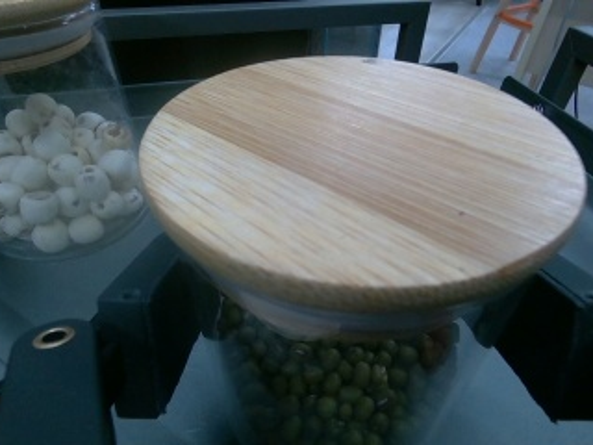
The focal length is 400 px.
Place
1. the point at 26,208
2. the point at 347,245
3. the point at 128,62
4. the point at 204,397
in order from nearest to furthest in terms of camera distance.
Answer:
1. the point at 347,245
2. the point at 204,397
3. the point at 26,208
4. the point at 128,62

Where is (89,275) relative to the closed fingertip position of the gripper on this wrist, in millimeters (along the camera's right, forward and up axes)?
(-85, 33, -12)

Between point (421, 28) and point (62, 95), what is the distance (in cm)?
19.2

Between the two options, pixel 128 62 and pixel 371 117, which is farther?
pixel 128 62

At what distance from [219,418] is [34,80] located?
0.339 feet

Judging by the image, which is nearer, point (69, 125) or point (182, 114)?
point (182, 114)

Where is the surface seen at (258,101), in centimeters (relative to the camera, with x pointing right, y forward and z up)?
(-0.6, 6.4, 1.9)

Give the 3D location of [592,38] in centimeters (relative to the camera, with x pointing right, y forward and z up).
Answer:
(13.9, 18.5, 8.7)

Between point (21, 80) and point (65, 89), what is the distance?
0.012 metres

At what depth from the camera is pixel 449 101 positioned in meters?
0.064

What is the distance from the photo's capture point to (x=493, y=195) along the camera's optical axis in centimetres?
4.6

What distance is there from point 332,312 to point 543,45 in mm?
1531

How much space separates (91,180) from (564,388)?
0.143 m

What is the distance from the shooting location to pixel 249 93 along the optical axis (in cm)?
6.6

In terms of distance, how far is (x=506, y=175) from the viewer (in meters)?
0.049

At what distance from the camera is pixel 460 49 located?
2.442 m

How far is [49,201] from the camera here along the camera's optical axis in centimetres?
13.7

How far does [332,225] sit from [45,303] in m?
0.131

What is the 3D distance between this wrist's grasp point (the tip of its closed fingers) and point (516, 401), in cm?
6.8

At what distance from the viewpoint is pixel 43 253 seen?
147 millimetres

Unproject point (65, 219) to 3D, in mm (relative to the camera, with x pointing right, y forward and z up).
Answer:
(-82, 144, 1)

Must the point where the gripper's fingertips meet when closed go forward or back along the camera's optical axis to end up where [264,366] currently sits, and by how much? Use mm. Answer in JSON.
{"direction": "back", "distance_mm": 50}

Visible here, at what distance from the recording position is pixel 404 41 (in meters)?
0.232

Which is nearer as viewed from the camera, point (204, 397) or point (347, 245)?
point (347, 245)

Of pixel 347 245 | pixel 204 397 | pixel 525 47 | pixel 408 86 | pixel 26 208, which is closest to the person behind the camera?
pixel 347 245

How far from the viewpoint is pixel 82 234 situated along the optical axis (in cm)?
14.8

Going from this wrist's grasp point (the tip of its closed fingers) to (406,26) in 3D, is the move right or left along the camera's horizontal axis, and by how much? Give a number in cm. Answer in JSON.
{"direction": "right", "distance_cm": 5.1}
